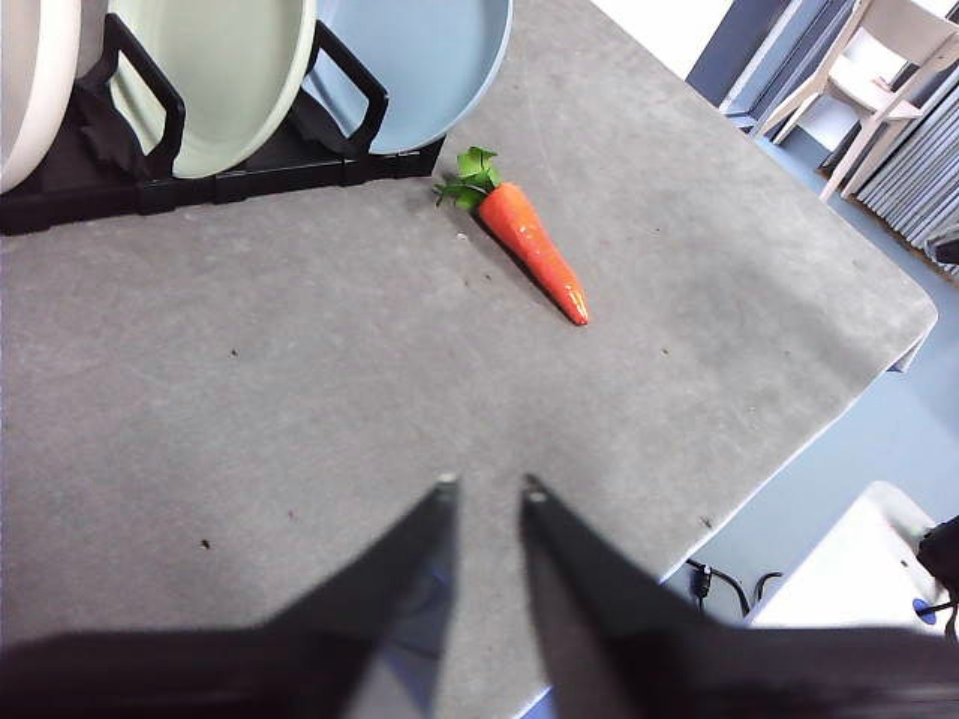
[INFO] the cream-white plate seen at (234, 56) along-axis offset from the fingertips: 375 millimeters
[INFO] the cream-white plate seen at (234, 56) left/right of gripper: Left
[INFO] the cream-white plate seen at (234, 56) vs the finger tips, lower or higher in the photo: Higher
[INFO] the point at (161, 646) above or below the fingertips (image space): Below
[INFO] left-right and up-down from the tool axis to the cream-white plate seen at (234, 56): 168 millimeters to the left, then 102 millimeters up
